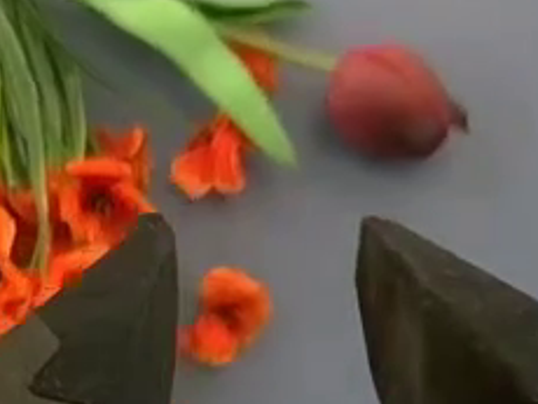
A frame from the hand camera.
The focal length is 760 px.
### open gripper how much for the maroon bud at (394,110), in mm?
Probably around 36 mm.

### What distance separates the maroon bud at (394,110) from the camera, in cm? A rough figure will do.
Somewhere near 24 cm.

